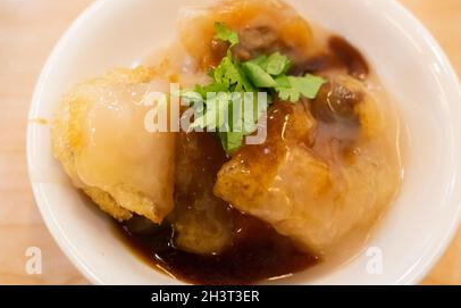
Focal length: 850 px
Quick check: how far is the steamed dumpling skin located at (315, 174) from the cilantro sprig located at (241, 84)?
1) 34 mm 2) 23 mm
1)
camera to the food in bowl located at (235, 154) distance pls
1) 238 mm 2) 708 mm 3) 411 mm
1)
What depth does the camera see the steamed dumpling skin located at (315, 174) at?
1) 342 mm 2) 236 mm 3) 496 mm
2)
